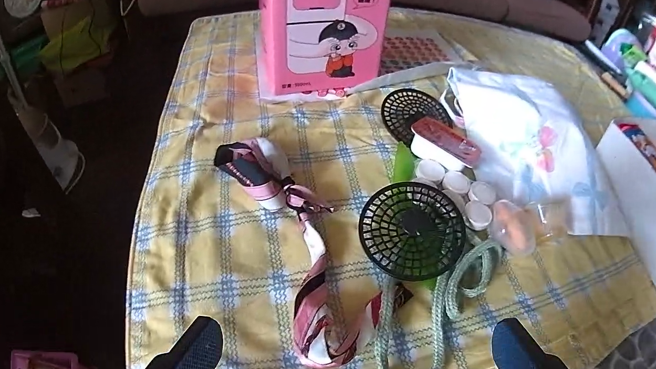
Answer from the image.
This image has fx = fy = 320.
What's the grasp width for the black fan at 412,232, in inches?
Approximately 2.6 in
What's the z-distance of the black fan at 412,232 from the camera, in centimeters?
Approximately 19.3 cm
